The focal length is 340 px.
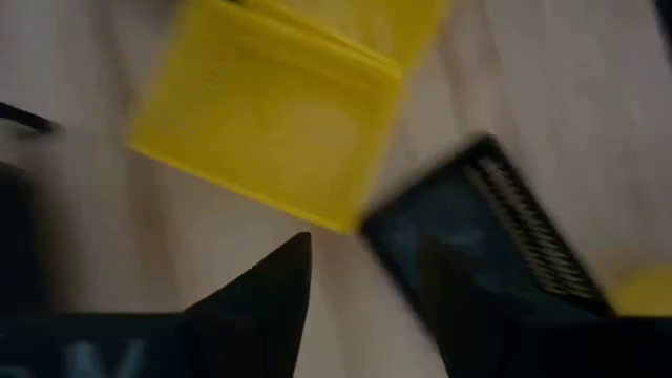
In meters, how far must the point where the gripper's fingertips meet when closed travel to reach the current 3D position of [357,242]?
0.161

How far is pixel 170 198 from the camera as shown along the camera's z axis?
265mm

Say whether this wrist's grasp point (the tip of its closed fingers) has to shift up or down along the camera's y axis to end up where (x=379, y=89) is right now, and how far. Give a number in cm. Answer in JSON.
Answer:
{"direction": "up", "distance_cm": 9.4}

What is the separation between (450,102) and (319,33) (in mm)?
123

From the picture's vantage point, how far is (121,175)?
0.868 feet

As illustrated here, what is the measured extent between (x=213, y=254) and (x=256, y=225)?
0.040 meters

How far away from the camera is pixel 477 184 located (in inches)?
10.81

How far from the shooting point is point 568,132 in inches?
11.18

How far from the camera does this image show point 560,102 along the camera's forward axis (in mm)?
286

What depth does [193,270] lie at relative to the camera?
26.0 cm

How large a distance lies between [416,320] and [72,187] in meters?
0.288

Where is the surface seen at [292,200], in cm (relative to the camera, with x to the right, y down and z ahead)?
(-3.6, 0.6, 26.8)

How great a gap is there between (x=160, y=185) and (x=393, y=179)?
0.184 metres

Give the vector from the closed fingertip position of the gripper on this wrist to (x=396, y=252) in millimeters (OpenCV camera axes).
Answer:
(35, 29, 159)

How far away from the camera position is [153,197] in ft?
0.866

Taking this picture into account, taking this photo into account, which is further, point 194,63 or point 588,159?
point 588,159

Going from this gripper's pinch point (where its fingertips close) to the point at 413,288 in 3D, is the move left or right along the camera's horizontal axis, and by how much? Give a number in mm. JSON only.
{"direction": "right", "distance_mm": 49}

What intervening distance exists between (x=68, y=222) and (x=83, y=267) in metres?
0.037

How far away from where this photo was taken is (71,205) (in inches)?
10.28

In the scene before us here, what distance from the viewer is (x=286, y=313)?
7.0 centimetres

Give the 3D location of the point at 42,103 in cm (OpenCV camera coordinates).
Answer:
(-23.6, -7.1, 26.7)

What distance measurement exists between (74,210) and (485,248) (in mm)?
323

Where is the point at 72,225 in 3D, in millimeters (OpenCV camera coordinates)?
(-205, 26, 260)

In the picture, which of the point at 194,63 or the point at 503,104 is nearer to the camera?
the point at 194,63
